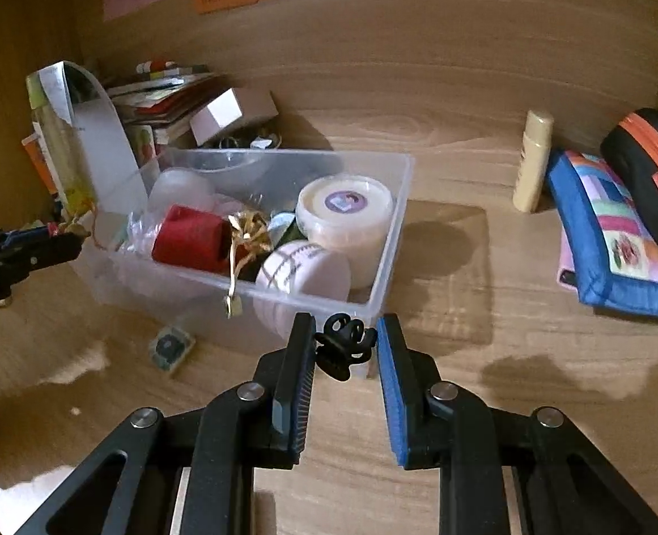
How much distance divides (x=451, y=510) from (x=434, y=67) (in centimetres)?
35.1

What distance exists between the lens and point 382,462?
169 mm

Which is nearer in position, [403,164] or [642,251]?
[642,251]

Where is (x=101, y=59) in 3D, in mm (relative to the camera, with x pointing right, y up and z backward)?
(-361, 312, -388)

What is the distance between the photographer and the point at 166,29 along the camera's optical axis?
1.106 ft

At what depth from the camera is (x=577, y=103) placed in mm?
257

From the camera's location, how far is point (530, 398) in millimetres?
180

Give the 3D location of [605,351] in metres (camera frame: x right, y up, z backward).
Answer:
(0.196, -0.065, -0.188)

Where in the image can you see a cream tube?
(531, 162)

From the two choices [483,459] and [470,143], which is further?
[470,143]

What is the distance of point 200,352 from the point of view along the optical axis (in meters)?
0.236

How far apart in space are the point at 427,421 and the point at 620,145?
29.4cm

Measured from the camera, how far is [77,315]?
0.270 meters

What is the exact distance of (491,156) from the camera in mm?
334

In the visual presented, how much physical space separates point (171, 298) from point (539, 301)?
0.265 meters

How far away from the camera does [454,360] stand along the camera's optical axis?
0.211 metres

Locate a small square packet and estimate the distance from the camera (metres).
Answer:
(170, 346), 0.228 metres

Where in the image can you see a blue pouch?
(614, 237)

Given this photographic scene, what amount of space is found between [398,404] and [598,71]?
361 millimetres

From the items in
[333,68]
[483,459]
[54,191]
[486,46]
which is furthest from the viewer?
[54,191]
